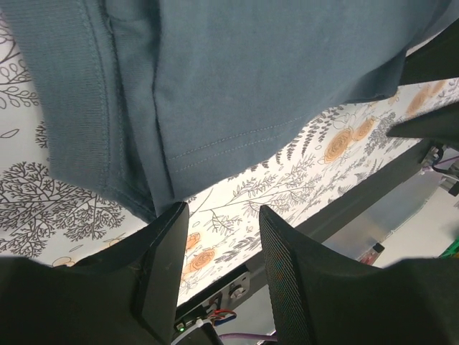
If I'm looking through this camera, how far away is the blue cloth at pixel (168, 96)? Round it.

12 centimeters

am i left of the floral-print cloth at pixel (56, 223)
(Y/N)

N

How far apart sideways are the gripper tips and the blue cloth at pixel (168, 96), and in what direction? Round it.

left 2 centimeters

